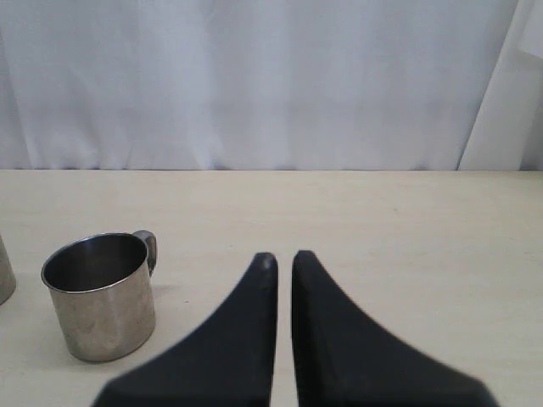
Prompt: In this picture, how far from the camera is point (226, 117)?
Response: 68cm

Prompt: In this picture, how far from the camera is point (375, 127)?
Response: 69cm

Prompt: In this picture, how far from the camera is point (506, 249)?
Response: 52cm

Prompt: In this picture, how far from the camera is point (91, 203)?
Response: 62cm

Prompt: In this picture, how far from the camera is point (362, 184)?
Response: 68cm

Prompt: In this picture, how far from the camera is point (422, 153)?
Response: 72cm

